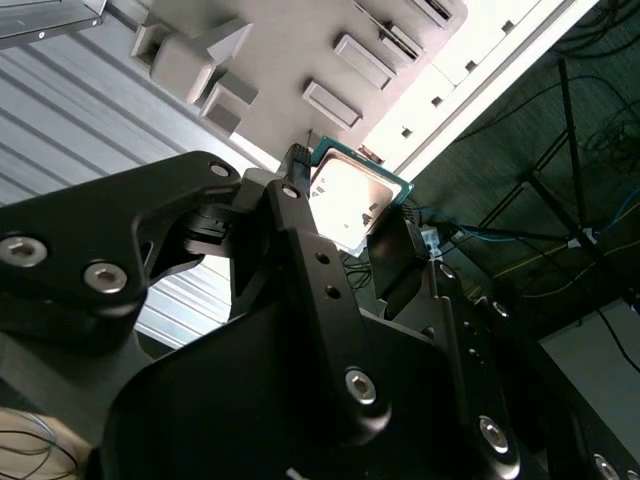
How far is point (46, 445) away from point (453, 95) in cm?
123.2

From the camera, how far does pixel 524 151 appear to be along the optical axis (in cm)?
124.3

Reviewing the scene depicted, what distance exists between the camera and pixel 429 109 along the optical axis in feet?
1.227

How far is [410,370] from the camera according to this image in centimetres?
8.3

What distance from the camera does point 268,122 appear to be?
0.381m

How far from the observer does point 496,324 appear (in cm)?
11.3

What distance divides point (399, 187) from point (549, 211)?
1407 millimetres

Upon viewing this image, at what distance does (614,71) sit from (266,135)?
1.200 metres

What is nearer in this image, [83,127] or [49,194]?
[49,194]

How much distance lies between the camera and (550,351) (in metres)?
1.238

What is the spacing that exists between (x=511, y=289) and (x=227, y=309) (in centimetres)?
134.6

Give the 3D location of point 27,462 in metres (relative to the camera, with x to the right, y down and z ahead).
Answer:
(-0.739, 0.570, 0.995)

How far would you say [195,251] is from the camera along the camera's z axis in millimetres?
107

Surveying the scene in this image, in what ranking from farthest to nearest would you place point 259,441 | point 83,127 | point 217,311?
point 217,311 > point 83,127 > point 259,441

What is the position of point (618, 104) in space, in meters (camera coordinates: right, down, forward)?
(0.885, -0.395, 1.157)

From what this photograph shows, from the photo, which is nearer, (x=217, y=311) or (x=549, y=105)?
(x=217, y=311)

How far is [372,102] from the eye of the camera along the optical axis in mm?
363

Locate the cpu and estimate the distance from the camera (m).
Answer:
(349, 200), 0.146 m
